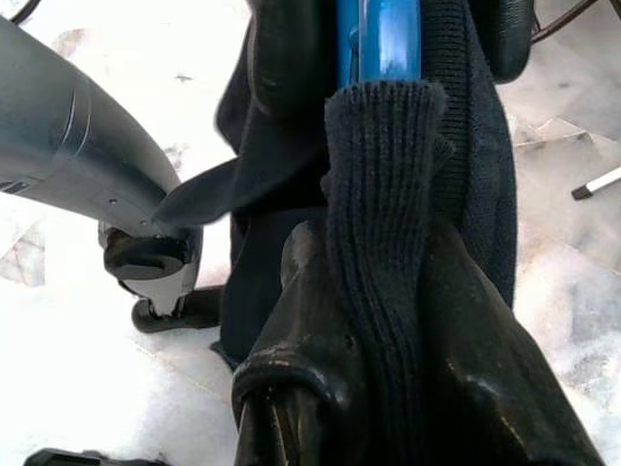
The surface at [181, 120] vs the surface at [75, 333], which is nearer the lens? surface at [75, 333]
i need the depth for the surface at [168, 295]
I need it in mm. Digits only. 548
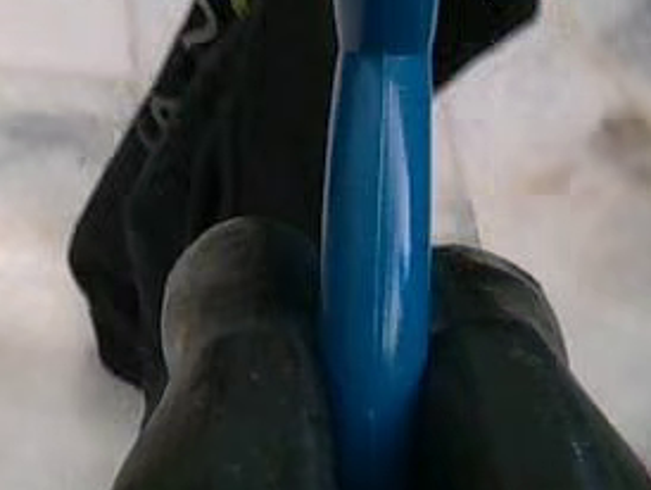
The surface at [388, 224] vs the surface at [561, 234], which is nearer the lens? surface at [388, 224]
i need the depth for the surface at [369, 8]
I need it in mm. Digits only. 78
